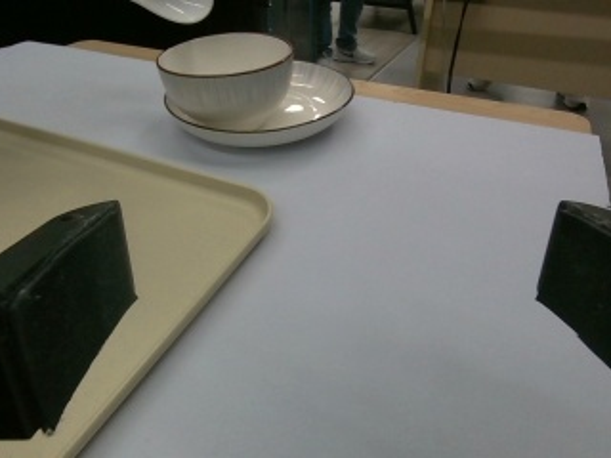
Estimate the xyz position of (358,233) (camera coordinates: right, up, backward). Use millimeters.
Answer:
(36, -3, -280)

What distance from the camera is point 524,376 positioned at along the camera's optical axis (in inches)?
7.62

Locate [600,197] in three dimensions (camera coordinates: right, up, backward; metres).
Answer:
(0.219, 0.023, -0.302)

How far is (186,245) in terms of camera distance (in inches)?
10.65

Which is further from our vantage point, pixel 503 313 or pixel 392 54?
pixel 392 54

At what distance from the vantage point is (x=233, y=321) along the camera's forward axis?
0.745ft

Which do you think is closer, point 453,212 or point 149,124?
point 453,212

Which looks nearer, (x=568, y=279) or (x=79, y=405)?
(x=568, y=279)

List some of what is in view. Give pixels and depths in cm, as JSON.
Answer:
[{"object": "wooden bench panel", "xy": [568, 48], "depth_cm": 123.3}]

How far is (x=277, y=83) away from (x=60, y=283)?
30.0cm

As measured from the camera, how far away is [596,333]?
0.265 feet

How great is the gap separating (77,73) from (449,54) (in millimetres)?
1242

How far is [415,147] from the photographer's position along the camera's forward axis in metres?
0.37

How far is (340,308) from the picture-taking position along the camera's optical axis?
23.2 centimetres

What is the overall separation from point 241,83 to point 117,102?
8.75 inches

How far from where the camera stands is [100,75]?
0.54m

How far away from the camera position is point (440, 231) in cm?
27.8

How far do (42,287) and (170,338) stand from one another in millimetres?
155
